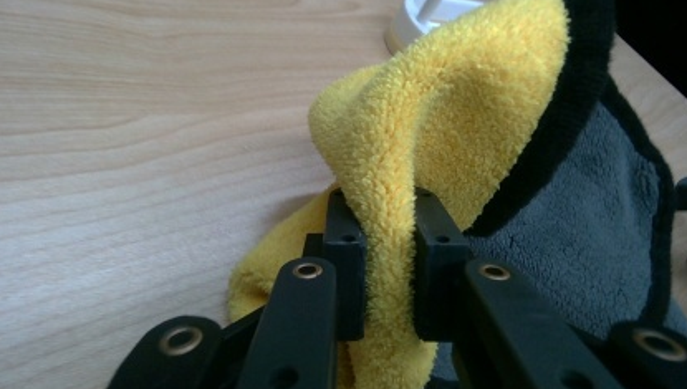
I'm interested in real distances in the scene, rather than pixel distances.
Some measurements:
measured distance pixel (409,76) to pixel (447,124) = 18 millimetres
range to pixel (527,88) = 87 millimetres
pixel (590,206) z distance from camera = 221 millimetres
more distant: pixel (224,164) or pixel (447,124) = pixel (224,164)
